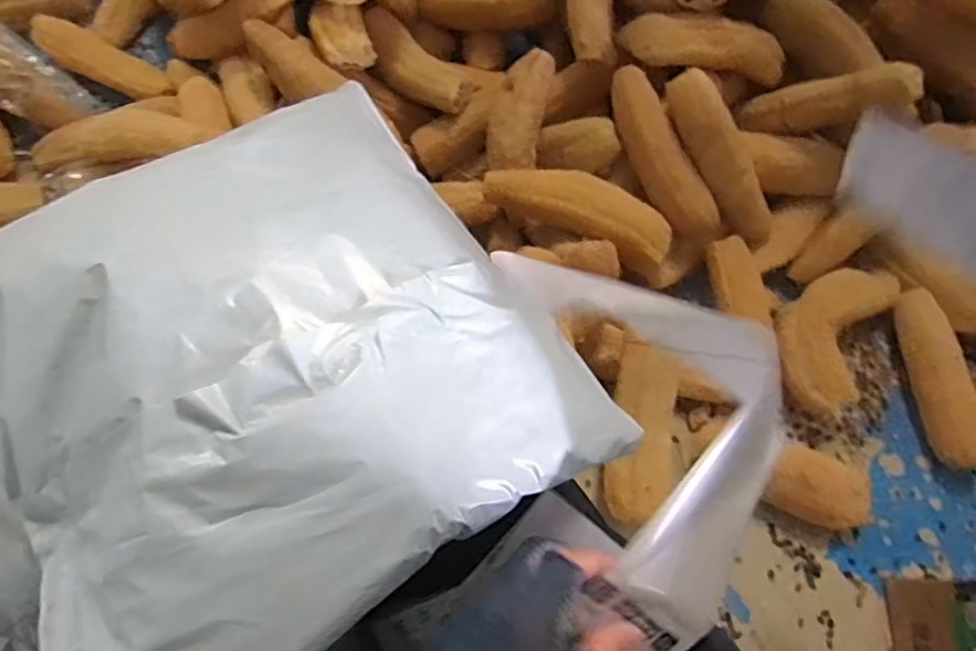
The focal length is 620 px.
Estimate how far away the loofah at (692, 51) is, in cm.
88.2
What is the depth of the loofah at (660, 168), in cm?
82.5
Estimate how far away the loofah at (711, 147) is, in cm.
82.5
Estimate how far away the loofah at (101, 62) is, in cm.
98.6
